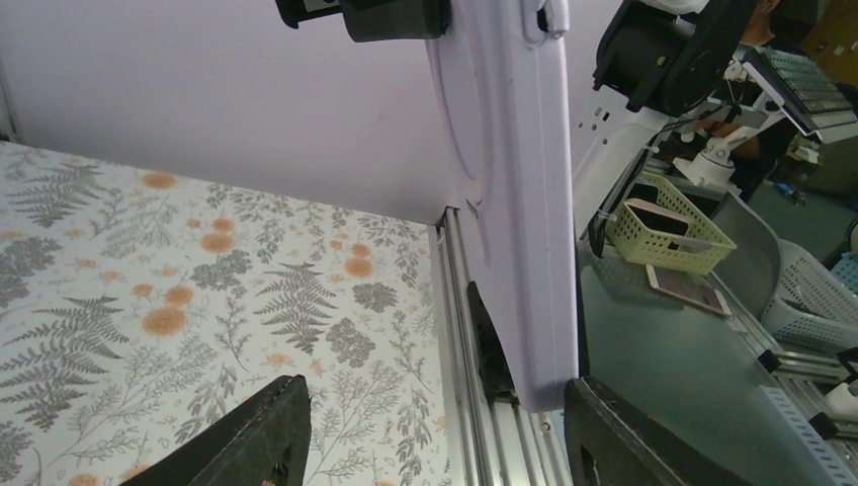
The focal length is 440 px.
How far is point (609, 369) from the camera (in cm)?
60.7
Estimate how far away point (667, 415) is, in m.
0.569
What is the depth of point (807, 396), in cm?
68.1
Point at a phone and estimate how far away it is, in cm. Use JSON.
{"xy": [671, 282], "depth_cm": 82.8}
